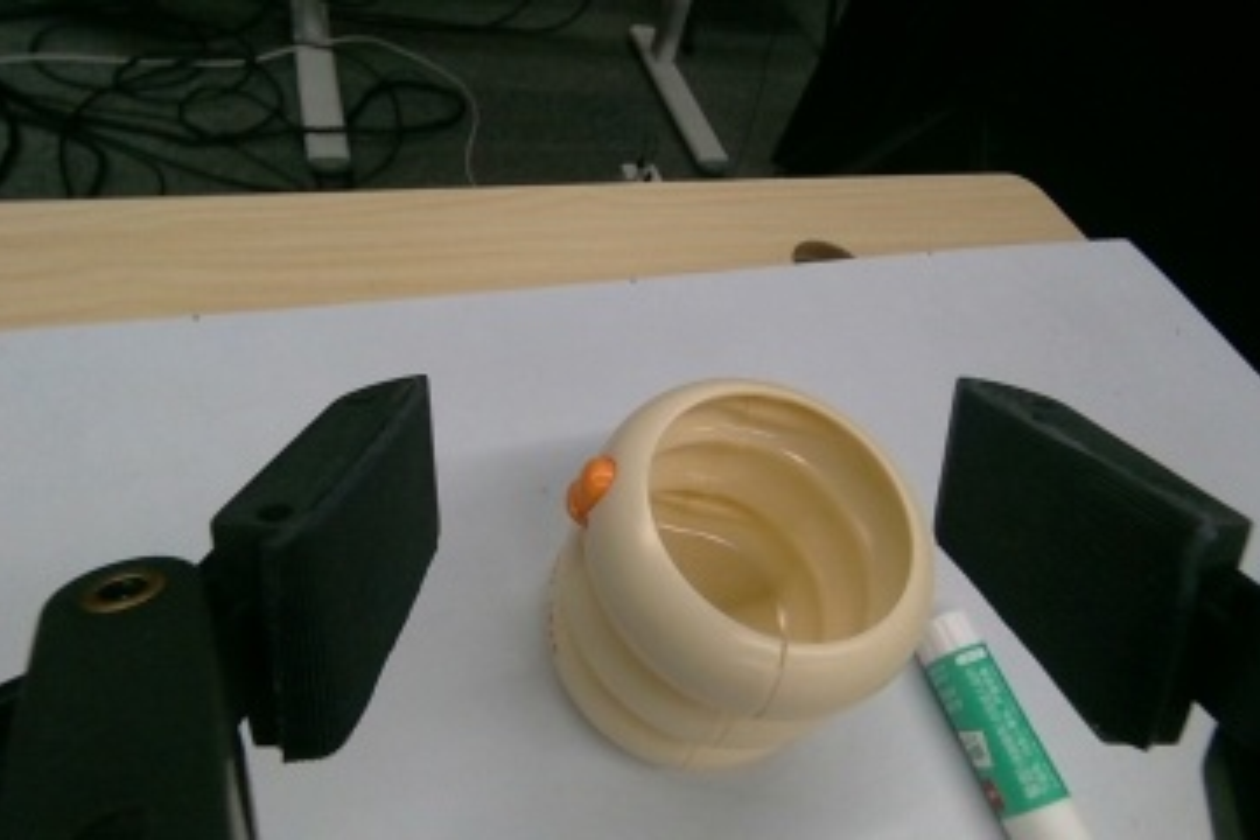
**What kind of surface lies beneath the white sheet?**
A light wooden tabletop

**Report the depth value at the cream ringed cup located at (740, 568). In cm, please.**
28

**How wide does the cream ringed cup located at (740, 568) measure? In cm, please.**
12

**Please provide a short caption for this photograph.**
Cream container between black gripper jaws

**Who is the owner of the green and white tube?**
The photo cannot show this.

